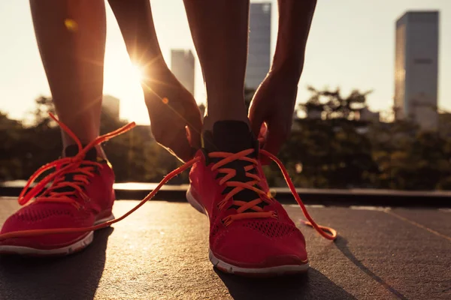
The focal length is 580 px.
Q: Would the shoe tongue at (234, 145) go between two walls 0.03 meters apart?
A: no
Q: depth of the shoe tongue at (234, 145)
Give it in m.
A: approx. 0.666 meters
